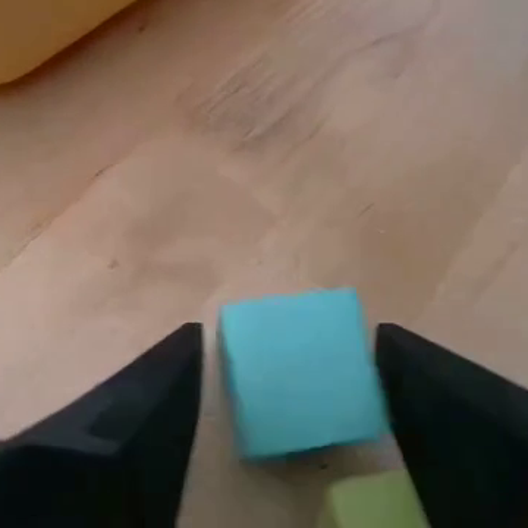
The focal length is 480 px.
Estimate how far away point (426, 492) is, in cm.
8.3
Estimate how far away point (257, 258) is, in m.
0.13
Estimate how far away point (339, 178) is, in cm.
14.4
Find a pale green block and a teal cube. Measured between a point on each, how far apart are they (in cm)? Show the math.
Pale green block: pixel (371, 500), depth ≈ 8.8 cm
Teal cube: pixel (299, 371), depth ≈ 9.0 cm
Offset in the image plane ≈ 2.7 cm
Depth offset = 9.0 − 8.8 = 0.2 cm
Straight-line distance = √(offset in the image plane² + depth offset²) = √(2.7² + 0.2²) = 2.7 cm
